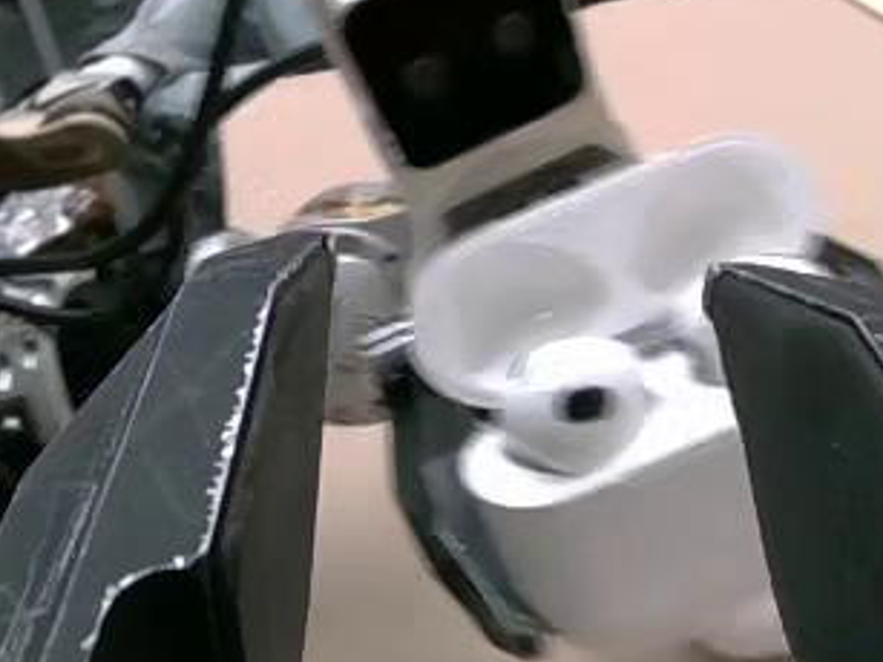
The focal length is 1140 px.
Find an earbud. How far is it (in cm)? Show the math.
Position in the image: (579, 401)
Opposite edges: (504, 405), (648, 405)
Apparent span = 648 - 504 = 144 px
Actual span ≈ 1.7 cm
Distance from the camera = focal length · actual span / apparent span = 1140 · 1.7 / 144 = 13.5 cm
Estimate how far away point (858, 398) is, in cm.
7.3
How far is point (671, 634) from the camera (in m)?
0.138
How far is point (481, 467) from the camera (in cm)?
13.8
